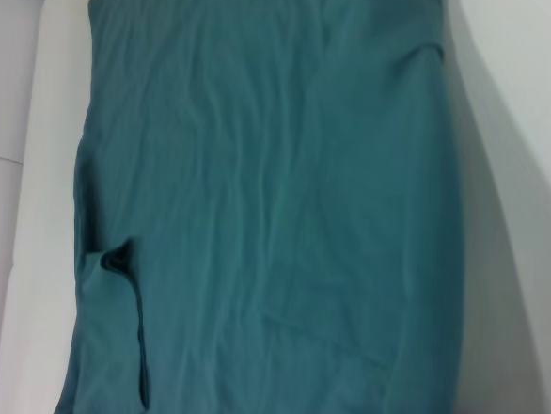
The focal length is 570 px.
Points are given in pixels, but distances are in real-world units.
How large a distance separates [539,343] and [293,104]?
20.1 cm

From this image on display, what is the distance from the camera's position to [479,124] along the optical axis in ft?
0.782

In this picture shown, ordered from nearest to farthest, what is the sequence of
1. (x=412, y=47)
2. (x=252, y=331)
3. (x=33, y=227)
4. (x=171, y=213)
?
(x=412, y=47) < (x=252, y=331) < (x=171, y=213) < (x=33, y=227)

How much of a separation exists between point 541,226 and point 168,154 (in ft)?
1.138

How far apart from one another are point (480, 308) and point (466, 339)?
1.3 cm

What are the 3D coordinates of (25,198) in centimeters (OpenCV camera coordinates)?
(-42.0, -1.5, 96.9)

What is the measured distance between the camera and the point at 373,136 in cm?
28.0

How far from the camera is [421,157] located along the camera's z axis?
25.1 centimetres

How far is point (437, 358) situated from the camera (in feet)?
0.743

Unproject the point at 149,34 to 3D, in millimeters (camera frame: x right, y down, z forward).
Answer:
(-133, -182, 606)

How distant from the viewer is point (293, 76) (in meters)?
0.354

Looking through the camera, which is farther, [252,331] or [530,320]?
[252,331]

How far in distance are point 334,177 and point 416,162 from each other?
5.7 centimetres

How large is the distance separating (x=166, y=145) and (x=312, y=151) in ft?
0.715

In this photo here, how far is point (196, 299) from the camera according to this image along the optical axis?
0.401 meters

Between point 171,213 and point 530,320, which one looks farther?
point 171,213

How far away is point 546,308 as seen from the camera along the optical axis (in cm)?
20.0

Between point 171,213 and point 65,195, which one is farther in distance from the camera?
point 65,195

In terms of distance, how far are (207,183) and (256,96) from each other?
0.077 meters

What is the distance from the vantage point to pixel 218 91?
0.441 meters

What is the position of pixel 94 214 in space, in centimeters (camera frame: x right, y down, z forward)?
(-19.5, 0.8, 61.9)

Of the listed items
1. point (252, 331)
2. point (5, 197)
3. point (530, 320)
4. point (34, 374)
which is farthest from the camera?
point (5, 197)

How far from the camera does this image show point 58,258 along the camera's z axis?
0.726 meters
